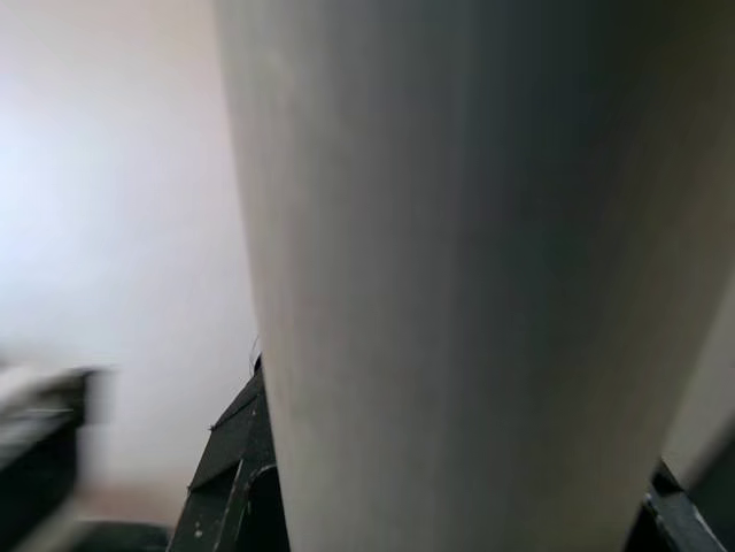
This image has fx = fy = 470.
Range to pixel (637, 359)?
0.052m from the camera.
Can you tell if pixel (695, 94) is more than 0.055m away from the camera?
nope
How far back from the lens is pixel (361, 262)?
It's about 0.048m away.
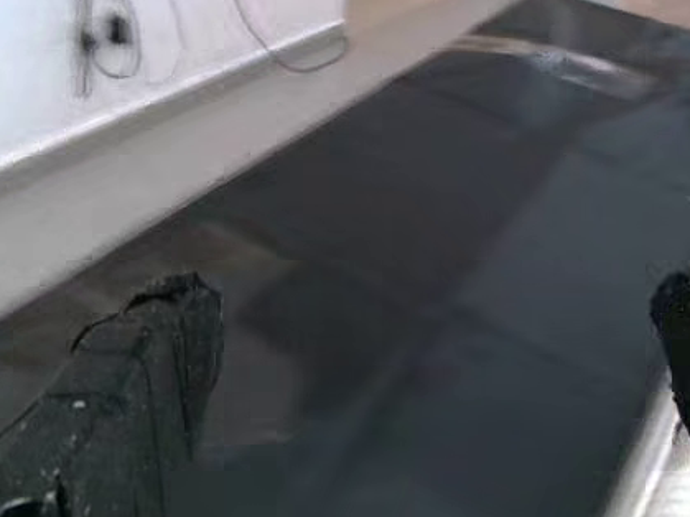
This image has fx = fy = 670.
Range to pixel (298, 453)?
0.242m from the camera.
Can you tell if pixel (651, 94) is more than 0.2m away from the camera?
yep
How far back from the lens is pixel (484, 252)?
It's about 0.340m away.
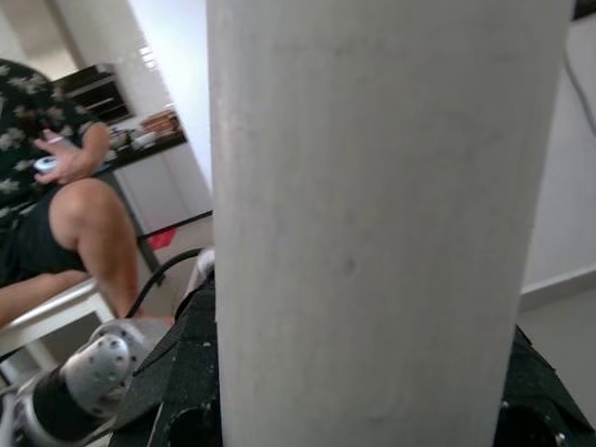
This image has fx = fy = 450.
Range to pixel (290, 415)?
0.057m from the camera.
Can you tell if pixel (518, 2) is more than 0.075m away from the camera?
nope
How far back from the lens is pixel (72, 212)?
It's about 0.959m away.
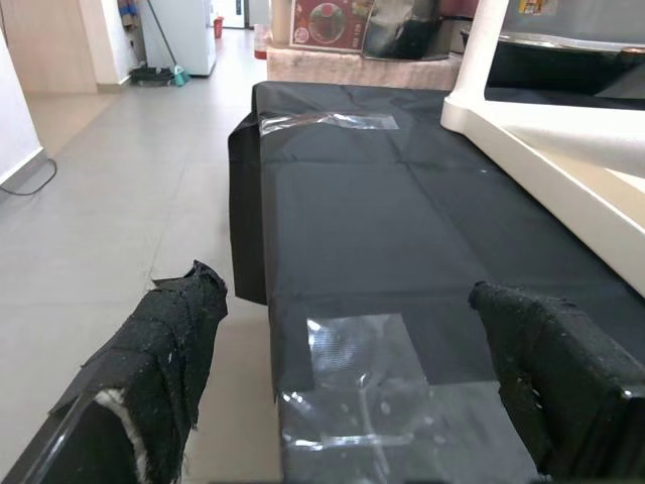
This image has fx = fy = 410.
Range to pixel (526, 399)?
0.081m from the camera.
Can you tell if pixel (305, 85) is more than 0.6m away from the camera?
yep
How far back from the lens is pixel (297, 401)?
It's about 0.196m away.
